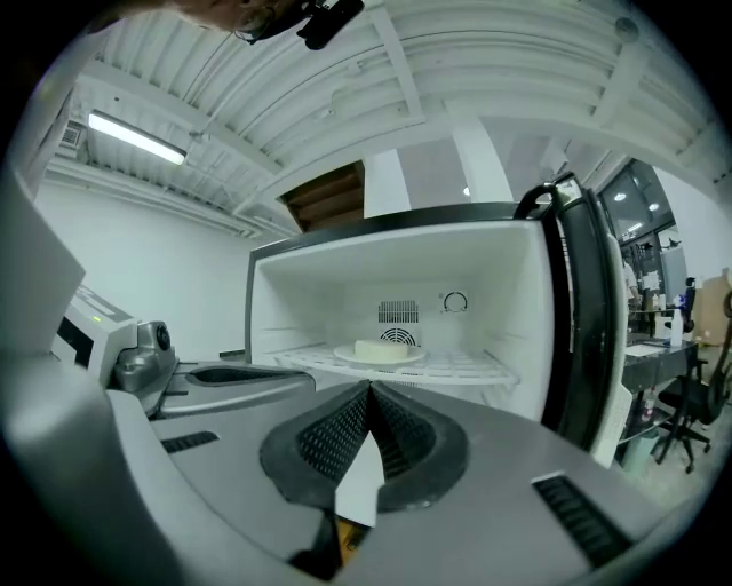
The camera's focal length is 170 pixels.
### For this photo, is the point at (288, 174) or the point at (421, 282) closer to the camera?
the point at (421, 282)

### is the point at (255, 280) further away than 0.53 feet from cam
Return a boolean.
true

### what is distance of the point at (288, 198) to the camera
roughly 9.6 feet

